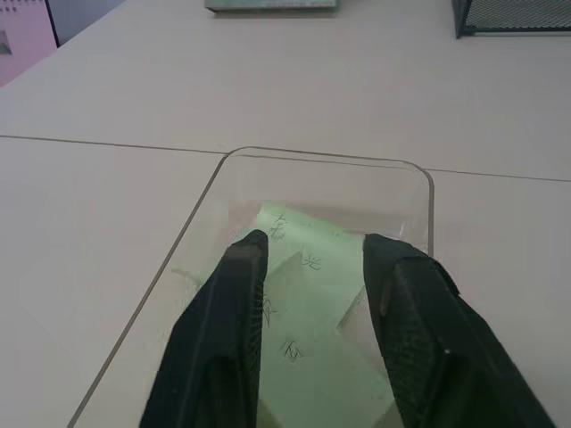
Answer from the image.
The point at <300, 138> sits 27 cm from the camera.
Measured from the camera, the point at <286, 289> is 18 cm away.
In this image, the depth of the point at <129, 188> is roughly 25 cm.
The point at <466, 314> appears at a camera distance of 6 cm.
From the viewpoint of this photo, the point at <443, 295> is 7 cm away.
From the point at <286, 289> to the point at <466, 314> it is 13 cm.
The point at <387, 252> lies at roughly 8 cm from the camera.
